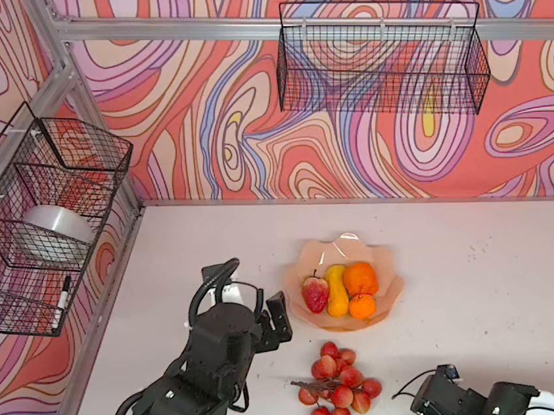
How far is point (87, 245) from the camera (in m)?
0.729
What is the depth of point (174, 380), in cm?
56.8
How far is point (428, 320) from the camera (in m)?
1.019
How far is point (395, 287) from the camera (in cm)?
102.7
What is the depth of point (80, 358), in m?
1.010
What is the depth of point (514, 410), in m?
0.577
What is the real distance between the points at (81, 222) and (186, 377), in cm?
35.0
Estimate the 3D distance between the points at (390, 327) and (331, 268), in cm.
18.2
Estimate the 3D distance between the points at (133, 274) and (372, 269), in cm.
55.0
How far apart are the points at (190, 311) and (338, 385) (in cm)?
40.0
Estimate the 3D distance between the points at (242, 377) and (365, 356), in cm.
38.8
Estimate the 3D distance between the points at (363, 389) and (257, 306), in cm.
34.3
